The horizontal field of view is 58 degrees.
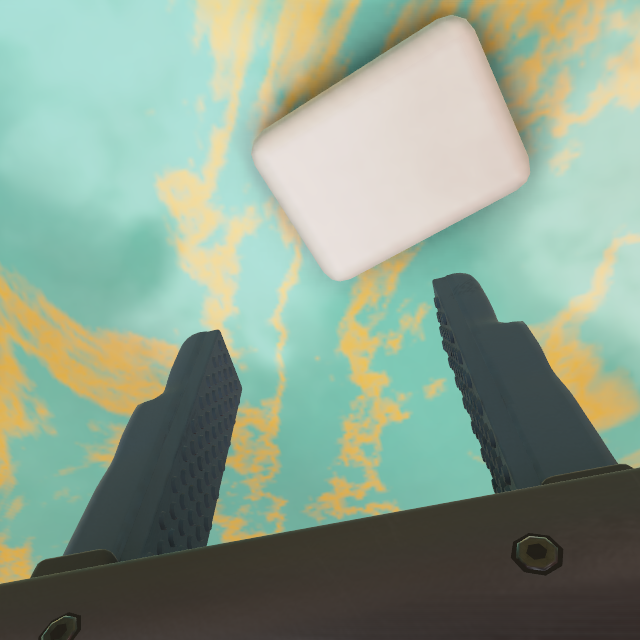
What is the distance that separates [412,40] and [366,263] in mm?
107

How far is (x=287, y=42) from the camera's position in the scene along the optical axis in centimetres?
28.1

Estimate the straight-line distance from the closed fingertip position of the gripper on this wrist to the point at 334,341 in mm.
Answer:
207

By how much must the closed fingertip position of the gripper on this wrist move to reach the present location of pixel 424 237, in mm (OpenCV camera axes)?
(51, -47, 147)

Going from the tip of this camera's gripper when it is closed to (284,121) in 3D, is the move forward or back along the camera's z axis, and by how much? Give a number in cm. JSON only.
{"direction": "forward", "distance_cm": 12.4}

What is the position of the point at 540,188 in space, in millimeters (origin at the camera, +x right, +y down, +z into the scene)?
(120, -71, 312)

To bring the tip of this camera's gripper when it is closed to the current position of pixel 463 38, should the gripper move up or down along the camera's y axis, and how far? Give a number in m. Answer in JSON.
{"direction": "up", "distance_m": 0.128}

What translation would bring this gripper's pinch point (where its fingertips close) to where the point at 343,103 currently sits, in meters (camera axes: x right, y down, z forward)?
(0.008, -0.105, 0.114)

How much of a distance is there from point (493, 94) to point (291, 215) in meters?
0.11

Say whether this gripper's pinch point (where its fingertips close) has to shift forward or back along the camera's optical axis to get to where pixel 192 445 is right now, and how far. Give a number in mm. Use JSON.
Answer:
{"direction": "back", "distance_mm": 38}

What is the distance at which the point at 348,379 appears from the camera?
0.37 metres

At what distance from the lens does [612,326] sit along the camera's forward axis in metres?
0.35

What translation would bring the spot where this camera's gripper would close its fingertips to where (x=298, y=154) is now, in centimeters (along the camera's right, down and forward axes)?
(-1.4, -8.4, 12.4)

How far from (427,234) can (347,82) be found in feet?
0.28

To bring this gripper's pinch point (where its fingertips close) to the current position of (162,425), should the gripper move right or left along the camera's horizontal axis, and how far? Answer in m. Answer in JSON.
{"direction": "left", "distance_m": 0.035}

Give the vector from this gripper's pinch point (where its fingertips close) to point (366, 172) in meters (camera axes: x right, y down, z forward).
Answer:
(0.019, -0.076, 0.127)

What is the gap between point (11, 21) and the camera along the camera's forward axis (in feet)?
0.92

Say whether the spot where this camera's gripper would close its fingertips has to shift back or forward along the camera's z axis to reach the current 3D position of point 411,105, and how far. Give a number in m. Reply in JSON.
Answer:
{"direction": "forward", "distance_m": 0.112}

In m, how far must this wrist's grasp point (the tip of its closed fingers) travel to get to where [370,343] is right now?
0.21

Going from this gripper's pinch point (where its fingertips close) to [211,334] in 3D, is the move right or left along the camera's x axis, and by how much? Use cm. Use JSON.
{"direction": "left", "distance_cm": 3.1}
